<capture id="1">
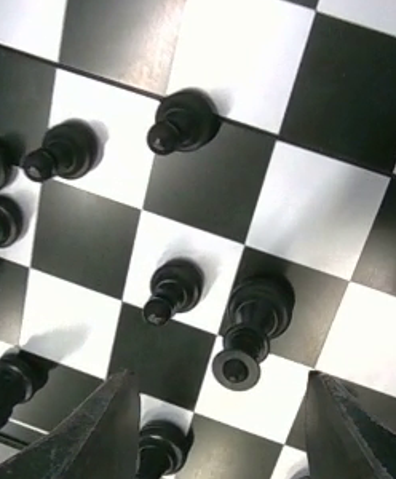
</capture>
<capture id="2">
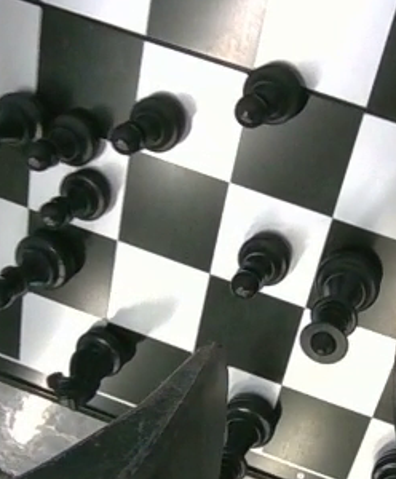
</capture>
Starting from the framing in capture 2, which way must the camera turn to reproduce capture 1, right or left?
right
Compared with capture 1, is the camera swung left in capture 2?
yes
